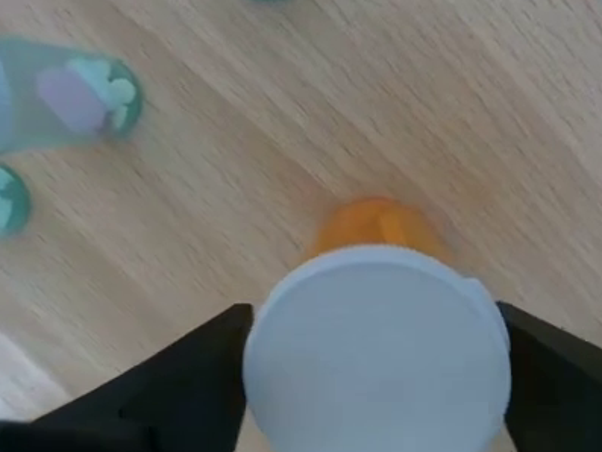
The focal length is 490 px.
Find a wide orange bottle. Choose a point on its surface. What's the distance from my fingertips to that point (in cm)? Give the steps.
Where the fingertips would meet: pixel (372, 323), depth ≈ 10.9 cm
Wide orange bottle: pixel (378, 367), depth ≈ 8.3 cm
Forward = object depth - fingertip depth = 8.3 - 10.9 = -2.6 cm
Right of the fingertips ≈ -0.2 cm
Down from the fingertips ≈ 0.3 cm
Total distance = sqrt(forward^2 + right^2 + down^2) = sqrt((-2.6)^2 + (-0.2)^2 + 0.3^2) = 2.6 cm
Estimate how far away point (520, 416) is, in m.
0.09
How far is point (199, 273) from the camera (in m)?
0.15
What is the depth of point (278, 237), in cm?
14.7
